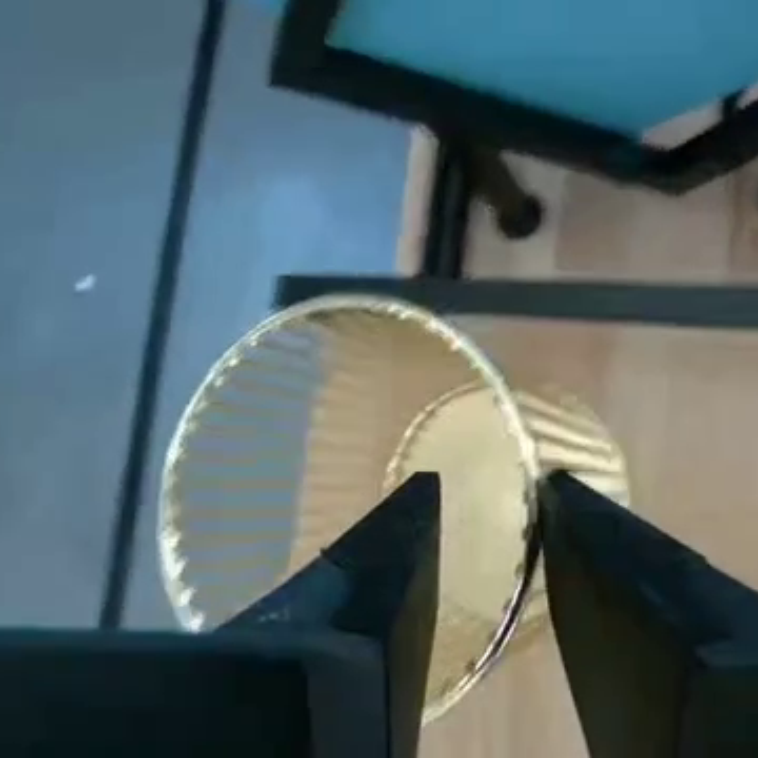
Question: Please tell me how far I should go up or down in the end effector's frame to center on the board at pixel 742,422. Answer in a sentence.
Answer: Shift 0.8 in down.

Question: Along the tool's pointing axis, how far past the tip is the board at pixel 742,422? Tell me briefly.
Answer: 3.3 in in the pointing direction.

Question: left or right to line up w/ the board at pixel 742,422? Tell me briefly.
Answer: Going by the photo, right.

